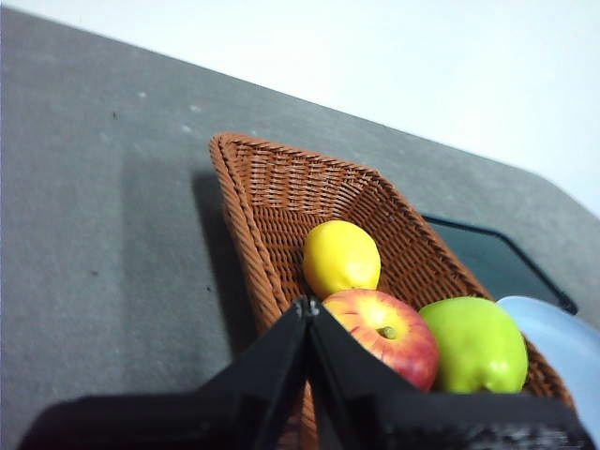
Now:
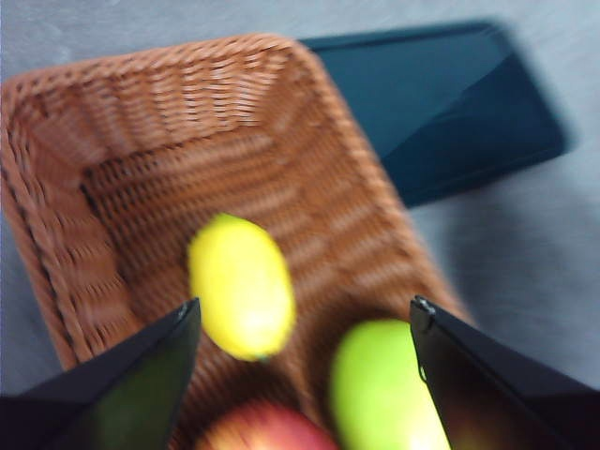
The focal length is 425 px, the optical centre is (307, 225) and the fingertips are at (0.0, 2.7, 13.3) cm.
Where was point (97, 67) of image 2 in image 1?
[268, 143]
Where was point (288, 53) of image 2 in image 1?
[371, 176]
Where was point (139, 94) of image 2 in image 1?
[283, 167]
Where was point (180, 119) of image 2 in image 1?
[299, 195]
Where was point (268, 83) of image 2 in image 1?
[356, 192]
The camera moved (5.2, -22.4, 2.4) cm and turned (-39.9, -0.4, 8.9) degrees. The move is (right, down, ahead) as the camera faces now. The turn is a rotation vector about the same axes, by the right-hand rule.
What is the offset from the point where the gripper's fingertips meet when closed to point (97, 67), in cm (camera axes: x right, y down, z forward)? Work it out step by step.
Match in image 1: (268, 143)
Lens distortion: small
Without the rotation = (268, 143) rotated by (39.9, 0.4, -8.9) degrees = (200, -280)
Disparity in y = -280 - 67 = -347 px
Pixels from centre = -280 - 225 = -505 px
Depth = (focal length * move down - pixels from centre * move ahead) / disparity = (425 * (-22.4) - (-505) * 2.4) / (-347) = (-9520 - (-1212)) / (-347) = -8308 / (-347) = 23.9 cm
Right of the camera = (x - centre x) * depth / focal length = (97 - 307) * 23.9 / 425 = -11.8 cm
Down from the camera = (y - centre y) * depth / focal length = (67 - 225) * 23.9 / 425 = -8.9 cm
From the fingertips = (right, down, depth) - fingertips = (-11.8, -8.9, 23.9) - (0.0, 2.7, 13.3) = (-11.8, -11.6, 10.6) cm
Between the fingers? no
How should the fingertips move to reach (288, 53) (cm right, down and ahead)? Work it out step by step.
Match in image 1: (371, 176)
Lens distortion: small
Without the rotation = (371, 176) rotated by (39.9, 0.4, -8.9) degrees = (361, -239)
Disparity in y = -239 - 53 = -292 px
Pixels from centre = -239 - 225 = -464 px
Depth = (focal length * move down - pixels from centre * move ahead) / disparity = (425 * (-22.4) - (-464) * 2.4) / (-292) = (-9520 - (-1113.6)) / (-292) = -8406.4 / (-292) = 28.8 cm
Right of the camera = (x - centre x) * depth / focal length = (288 - 307) * 28.8 / 425 = -1.3 cm
Down from the camera = (y - centre y) * depth / focal length = (53 - 225) * 28.8 / 425 = -11.7 cm
From the fingertips = (right, down, depth) - fingertips = (-1.3, -11.7, 28.8) - (0.0, 2.7, 13.3) = (-1.3, -14.4, 15.5) cm
Between the fingers? no
